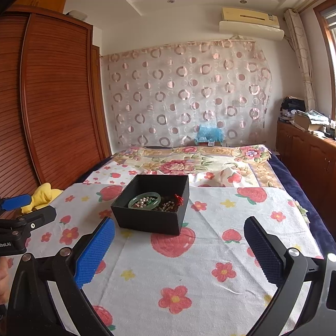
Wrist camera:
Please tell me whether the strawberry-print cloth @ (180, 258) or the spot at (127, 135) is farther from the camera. I think the spot at (127, 135).
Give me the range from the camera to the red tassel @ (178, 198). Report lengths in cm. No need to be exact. Somewhere near 27 cm.
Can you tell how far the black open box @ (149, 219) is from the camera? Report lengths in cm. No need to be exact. Close to 26 cm.
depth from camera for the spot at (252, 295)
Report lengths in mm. 137 mm, roughly.
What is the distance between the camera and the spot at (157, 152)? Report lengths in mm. 1502 mm from the camera.
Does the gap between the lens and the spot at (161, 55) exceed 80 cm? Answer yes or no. Yes.
